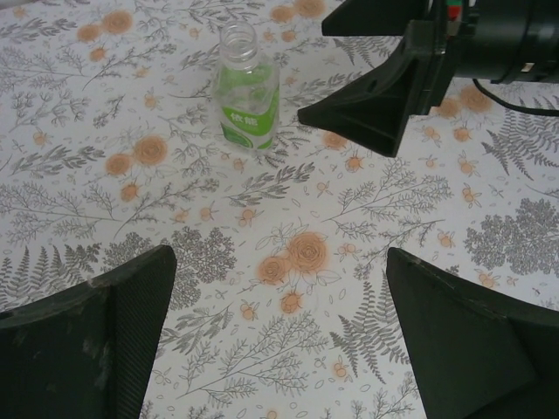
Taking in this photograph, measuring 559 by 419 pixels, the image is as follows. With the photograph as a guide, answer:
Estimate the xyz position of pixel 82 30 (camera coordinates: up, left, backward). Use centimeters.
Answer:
(24.4, 26.2, -45.9)

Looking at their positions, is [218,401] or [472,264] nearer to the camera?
[218,401]

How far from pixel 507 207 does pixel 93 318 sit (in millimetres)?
433

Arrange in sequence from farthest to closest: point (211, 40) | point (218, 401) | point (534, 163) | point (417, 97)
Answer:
1. point (211, 40)
2. point (534, 163)
3. point (218, 401)
4. point (417, 97)

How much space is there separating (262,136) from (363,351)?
24.2 centimetres

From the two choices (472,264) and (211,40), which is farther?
(211,40)

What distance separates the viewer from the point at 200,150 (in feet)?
1.34

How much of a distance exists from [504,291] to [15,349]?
0.42 m

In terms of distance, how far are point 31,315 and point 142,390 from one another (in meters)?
0.06

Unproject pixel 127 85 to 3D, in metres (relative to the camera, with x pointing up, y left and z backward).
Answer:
(0.159, 0.190, -0.434)

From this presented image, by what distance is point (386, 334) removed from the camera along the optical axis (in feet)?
1.15

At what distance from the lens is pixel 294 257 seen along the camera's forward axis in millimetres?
372

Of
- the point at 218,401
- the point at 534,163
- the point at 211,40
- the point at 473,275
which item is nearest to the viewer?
the point at 218,401

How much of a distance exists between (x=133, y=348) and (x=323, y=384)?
278 mm

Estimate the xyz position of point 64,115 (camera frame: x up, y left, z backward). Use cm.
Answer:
(11.8, 26.4, -42.2)

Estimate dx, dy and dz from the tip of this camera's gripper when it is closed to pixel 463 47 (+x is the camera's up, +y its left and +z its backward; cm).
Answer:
(11.2, -10.6, -4.4)

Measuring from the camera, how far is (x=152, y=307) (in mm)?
124

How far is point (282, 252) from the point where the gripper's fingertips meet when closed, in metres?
0.23

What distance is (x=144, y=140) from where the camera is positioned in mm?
412

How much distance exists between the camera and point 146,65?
44.2 cm

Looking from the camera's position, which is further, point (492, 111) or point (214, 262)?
point (492, 111)

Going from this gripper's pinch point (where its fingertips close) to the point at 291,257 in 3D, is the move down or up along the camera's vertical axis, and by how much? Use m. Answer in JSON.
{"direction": "down", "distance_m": 0.033}

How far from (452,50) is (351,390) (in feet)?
1.00

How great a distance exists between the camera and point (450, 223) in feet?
1.25

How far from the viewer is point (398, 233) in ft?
1.24

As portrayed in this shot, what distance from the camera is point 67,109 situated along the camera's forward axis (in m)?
0.42

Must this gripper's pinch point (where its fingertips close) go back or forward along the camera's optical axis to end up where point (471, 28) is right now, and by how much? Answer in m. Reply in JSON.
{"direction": "forward", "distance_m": 0.029}
